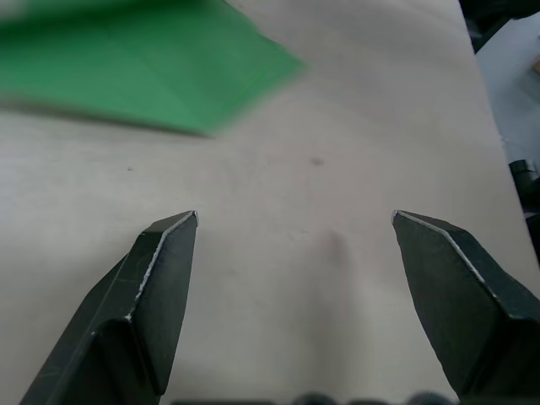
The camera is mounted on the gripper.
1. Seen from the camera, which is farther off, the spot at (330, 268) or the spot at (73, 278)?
spot at (330, 268)
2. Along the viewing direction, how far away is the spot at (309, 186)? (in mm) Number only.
136
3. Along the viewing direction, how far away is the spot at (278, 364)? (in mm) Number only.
97
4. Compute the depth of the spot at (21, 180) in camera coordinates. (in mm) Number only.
103
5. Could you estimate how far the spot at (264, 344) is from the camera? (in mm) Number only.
98
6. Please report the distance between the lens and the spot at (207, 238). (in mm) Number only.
111
